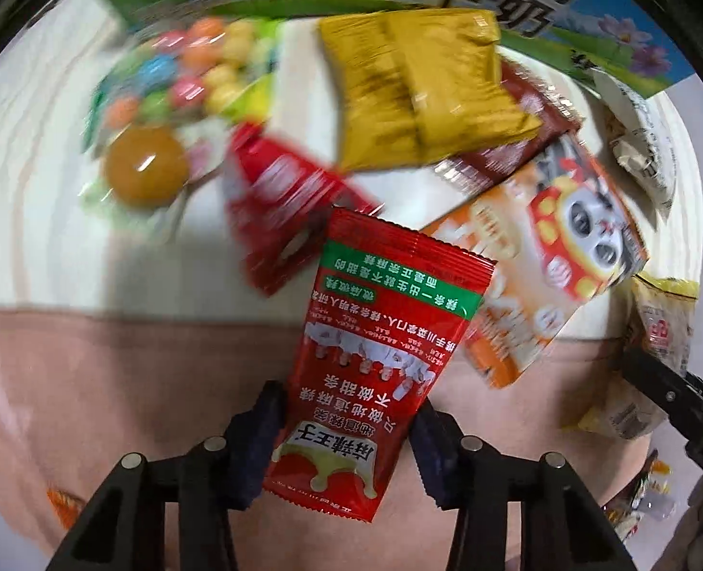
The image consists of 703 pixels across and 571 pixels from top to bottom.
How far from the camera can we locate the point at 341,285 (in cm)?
8.9

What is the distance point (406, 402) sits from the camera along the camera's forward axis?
9.3 cm

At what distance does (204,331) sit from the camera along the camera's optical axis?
12.8 centimetres

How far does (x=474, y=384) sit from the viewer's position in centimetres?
13.7

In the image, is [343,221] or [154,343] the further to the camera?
[154,343]

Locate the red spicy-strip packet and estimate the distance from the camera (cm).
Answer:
[368, 368], 9.3 cm

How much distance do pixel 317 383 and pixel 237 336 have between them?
0.055 meters

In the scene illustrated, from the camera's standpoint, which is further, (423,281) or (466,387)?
(466,387)

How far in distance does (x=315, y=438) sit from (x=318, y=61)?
0.175m

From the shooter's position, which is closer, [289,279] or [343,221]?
[343,221]

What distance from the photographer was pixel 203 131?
0.366 ft

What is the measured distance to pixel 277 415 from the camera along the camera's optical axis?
0.311 ft

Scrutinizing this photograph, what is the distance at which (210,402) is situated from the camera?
0.127m

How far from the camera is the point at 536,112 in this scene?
0.095 metres

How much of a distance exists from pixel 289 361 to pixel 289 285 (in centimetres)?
3.5

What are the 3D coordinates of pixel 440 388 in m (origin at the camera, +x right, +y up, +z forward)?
(0.044, -0.050, 0.135)

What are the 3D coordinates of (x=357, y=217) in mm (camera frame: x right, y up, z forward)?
(2, 20, 85)

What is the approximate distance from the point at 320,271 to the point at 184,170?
0.263ft
